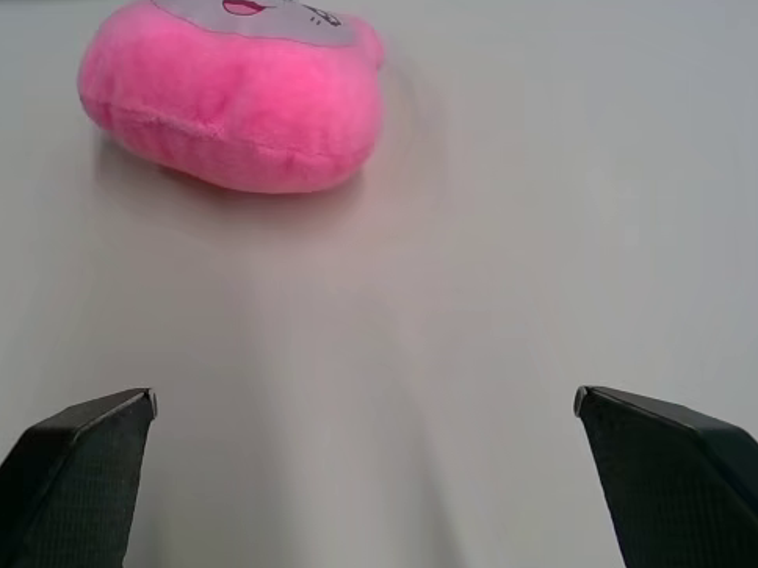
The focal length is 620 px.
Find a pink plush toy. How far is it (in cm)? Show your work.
Location: (241, 89)
Edges: (84, 56), (380, 120)
Apparent span = sqrt((380 - 84)^2 + (120 - 56)^2) = 303 px
True span: about 9.1 cm
Depth = focal length * true span / apparent span = 620 * 9.1 / 303 = 18.6 cm
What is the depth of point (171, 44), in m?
0.175
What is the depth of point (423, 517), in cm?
16.2
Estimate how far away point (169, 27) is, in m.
0.176
